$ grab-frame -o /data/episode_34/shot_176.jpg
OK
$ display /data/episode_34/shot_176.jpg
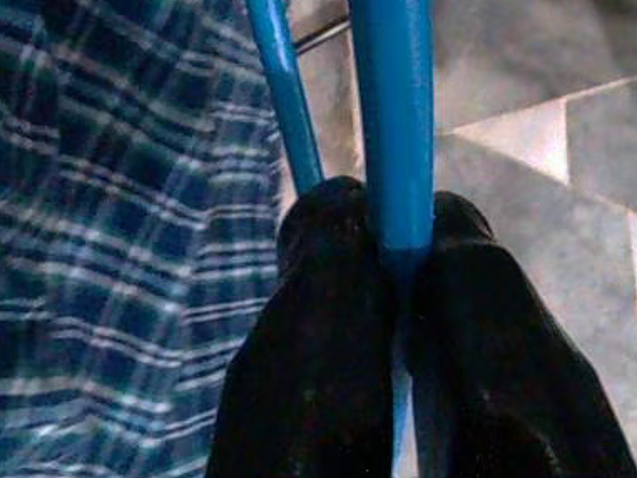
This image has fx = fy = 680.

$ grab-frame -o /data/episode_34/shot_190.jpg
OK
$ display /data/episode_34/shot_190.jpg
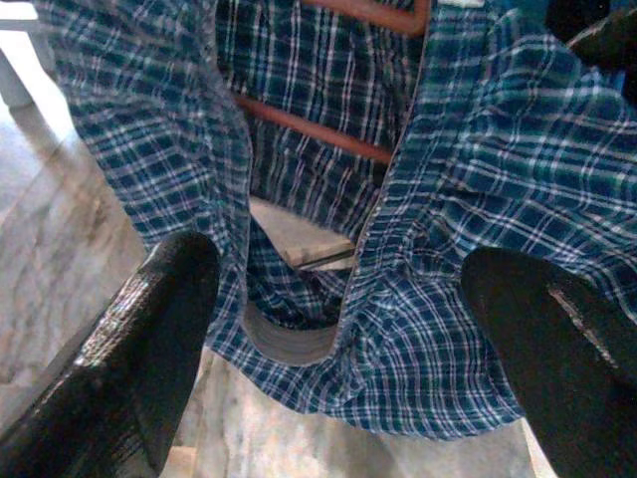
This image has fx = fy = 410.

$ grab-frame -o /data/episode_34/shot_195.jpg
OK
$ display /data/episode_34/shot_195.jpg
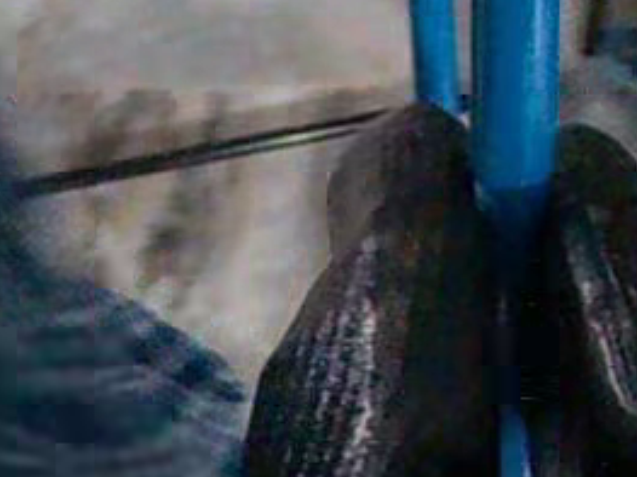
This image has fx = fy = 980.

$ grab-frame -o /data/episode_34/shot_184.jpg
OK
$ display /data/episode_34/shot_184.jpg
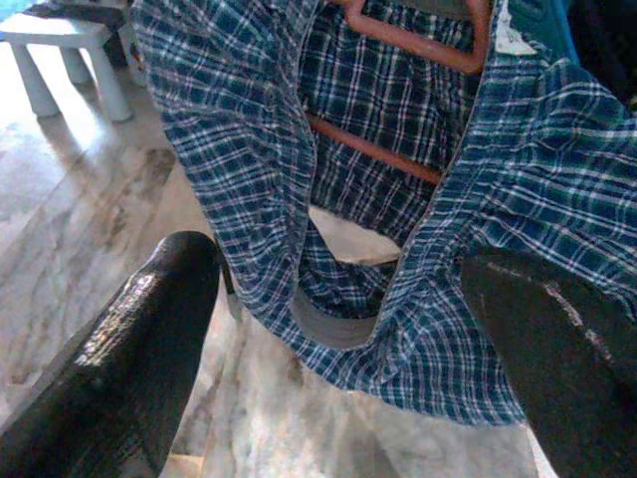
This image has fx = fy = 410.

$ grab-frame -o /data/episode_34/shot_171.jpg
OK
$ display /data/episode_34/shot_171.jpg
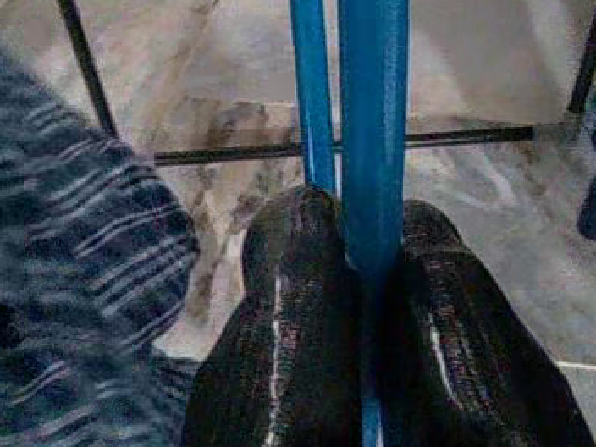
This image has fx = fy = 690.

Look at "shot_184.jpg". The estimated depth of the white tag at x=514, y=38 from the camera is 153 mm.
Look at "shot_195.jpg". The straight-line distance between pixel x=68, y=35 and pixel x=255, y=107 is 182 mm.
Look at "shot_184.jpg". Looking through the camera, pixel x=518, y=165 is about 167 mm away.
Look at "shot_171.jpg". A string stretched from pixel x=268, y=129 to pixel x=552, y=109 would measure 364 mm.
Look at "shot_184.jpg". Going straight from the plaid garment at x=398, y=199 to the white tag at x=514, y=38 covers 106 mm.
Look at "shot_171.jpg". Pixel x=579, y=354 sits 777 mm from the camera.
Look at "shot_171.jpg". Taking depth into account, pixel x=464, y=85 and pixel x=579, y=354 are 359 mm apart.
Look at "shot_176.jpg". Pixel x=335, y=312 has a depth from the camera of 68 mm.
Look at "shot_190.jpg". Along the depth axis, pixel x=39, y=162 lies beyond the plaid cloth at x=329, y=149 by 826 mm.
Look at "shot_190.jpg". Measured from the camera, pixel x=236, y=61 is 204 mm away.
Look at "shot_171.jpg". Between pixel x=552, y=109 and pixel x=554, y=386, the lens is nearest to pixel x=554, y=386.
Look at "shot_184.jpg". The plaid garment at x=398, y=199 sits 240 mm from the camera.
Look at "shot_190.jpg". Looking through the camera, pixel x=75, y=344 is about 59 mm away.
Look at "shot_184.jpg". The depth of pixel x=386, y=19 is 180 mm.
